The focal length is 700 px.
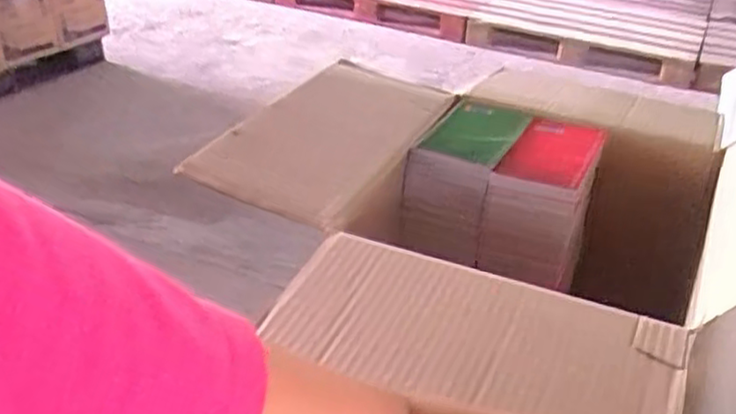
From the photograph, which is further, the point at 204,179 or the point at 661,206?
the point at 661,206

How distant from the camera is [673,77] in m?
2.363

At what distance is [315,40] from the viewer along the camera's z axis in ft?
8.914

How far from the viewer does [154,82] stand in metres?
2.489

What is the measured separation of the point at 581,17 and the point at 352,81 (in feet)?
7.201

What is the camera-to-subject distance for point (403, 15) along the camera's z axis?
106.94 inches

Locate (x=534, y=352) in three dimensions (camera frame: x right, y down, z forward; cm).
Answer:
(10.4, 9.1, 42.3)

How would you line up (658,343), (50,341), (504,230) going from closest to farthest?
1. (50,341)
2. (658,343)
3. (504,230)

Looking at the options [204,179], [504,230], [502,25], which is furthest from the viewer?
[502,25]

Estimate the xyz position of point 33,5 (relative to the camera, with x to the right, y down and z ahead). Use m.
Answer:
(-0.957, -0.576, 2.215)

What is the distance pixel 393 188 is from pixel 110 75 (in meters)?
2.080

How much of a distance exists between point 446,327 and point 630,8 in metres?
2.468

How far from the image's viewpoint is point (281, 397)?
0.885 feet

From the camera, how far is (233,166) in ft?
1.896

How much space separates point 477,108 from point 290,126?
0.635ft

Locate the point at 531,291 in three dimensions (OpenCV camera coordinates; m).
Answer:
(0.111, 0.057, 0.463)

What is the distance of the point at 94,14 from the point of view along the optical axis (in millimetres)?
2391

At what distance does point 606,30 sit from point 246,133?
2.322 meters

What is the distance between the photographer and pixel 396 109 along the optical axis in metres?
0.700

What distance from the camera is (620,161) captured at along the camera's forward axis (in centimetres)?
62.9

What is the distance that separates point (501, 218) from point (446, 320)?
7.59 inches

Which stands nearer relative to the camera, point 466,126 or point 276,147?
point 276,147

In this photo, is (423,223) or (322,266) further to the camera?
(423,223)
